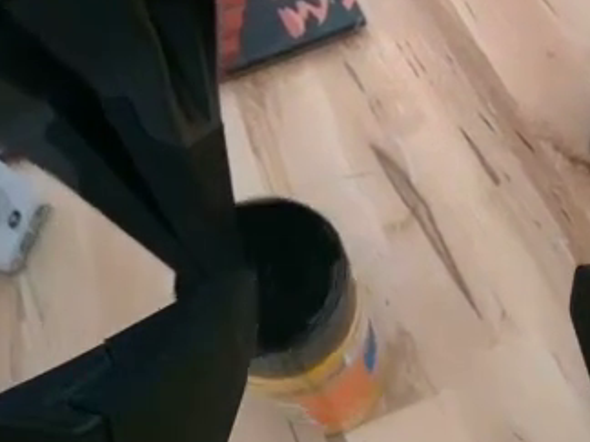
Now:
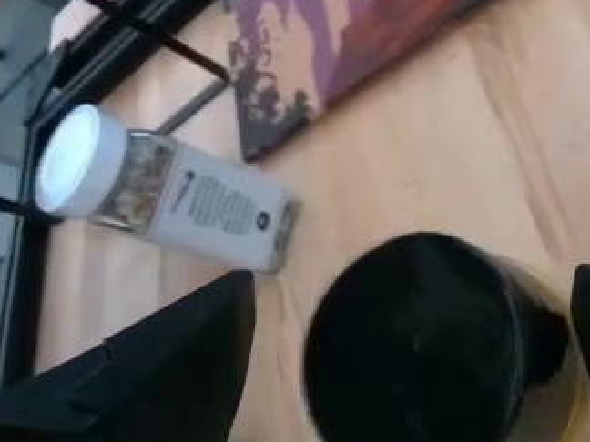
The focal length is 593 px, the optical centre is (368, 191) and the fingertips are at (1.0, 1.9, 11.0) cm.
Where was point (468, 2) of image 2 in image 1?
[240, 63]
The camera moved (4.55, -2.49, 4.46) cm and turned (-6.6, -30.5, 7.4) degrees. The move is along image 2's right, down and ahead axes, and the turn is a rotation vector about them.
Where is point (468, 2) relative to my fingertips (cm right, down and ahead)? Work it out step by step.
Match in image 1: (240, 63)
Lens distortion: small
Without the rotation = (240, 63) rotated by (6.6, 30.5, -7.4) degrees = (543, -18)
Disparity in x = 543 - 468 = 75 px
Pixels from centre = 543 - 368 = 175 px
Depth = (focal length · move right - pixels from centre · move ahead) / disparity = (593 · 4.55 - 175 · 4.46) / 75 = (2698.15 - 780.5) / 75 = 1917.65 / 75 = 25.6 cm
Right of the camera = (x - centre x) · depth / focal length = (468 - 368) · 25.6 / 593 = 4.3 cm
Down from the camera = (y - centre y) · depth / focal length = (2 - 191) · 25.6 / 593 = -8.2 cm
From the fingertips = (right, down, depth) - fingertips = (4.3, -8.2, 25.6) - (1.0, 1.9, 11.0) = (3.3, -10.1, 14.6) cm
If I closed now, would that point be between the fingertips? no
